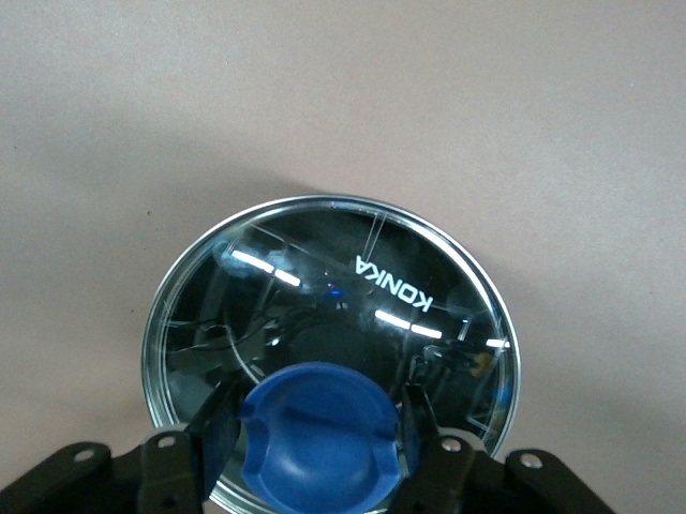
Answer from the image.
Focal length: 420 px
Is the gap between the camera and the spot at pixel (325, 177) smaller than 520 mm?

Yes

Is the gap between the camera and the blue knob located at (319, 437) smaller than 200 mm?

Yes

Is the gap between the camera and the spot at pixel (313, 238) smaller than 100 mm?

No

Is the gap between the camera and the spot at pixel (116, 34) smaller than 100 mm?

No

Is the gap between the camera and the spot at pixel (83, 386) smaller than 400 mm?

Yes

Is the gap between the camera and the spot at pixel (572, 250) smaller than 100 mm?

No

